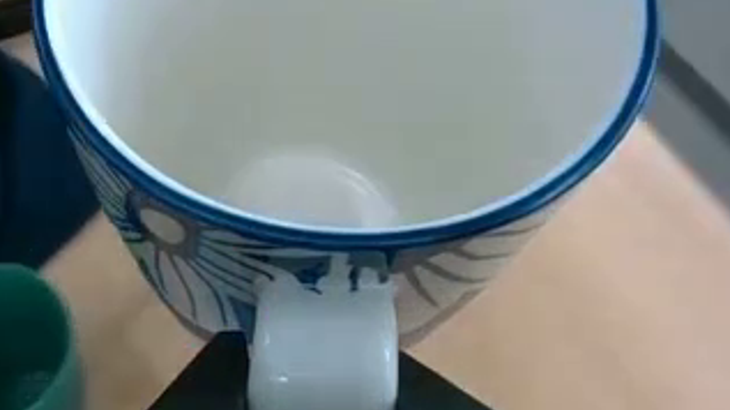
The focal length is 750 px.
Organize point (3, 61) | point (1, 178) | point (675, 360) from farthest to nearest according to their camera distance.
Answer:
1. point (3, 61)
2. point (1, 178)
3. point (675, 360)

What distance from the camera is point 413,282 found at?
0.317ft

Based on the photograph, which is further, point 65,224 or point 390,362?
point 65,224

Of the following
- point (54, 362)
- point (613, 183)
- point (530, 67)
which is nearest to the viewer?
point (530, 67)

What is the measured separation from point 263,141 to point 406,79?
0.106 ft

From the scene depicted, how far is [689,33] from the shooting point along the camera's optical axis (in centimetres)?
193.9

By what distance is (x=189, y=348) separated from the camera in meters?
0.418

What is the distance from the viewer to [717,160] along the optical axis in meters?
1.728

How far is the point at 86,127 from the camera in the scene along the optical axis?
89 millimetres

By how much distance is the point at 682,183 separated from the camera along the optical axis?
1.120 feet

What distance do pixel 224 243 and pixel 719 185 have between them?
176.4cm

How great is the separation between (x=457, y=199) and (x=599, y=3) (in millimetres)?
42

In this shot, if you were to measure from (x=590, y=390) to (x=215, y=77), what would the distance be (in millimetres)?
199

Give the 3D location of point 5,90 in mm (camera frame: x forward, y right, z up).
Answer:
(470, -237, 76)

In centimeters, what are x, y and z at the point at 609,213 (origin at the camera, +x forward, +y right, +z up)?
(32.8, 9.8, -0.4)

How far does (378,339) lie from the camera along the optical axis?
89mm

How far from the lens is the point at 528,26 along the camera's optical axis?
12.9cm

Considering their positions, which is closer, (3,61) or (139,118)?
(139,118)

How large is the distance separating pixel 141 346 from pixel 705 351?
0.279 metres

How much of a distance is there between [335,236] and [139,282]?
1.232 feet

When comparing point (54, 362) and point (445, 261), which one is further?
point (54, 362)

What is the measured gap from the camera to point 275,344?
0.285 feet

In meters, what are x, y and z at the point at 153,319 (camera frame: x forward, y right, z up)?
(0.424, -0.124, -0.067)
